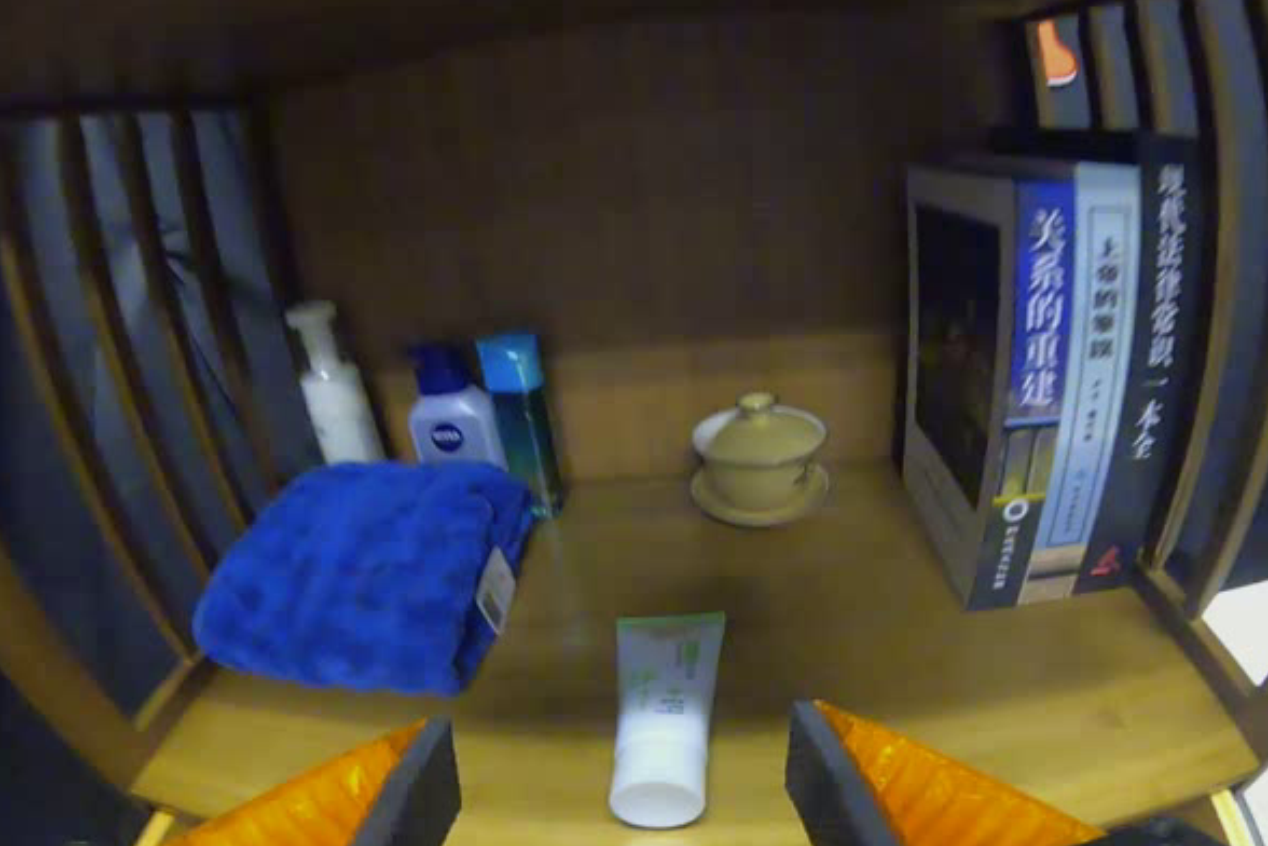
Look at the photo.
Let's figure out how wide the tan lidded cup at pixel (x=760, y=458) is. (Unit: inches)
3.0 in.

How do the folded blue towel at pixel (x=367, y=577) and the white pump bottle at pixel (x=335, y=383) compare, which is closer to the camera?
The folded blue towel.

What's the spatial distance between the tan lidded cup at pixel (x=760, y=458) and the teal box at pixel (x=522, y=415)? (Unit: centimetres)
16.1 cm.

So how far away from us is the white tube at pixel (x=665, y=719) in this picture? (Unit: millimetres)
276 mm.

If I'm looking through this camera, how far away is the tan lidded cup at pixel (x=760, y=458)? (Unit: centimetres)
42.2 cm.

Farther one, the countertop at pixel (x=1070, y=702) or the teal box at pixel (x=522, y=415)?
The teal box.

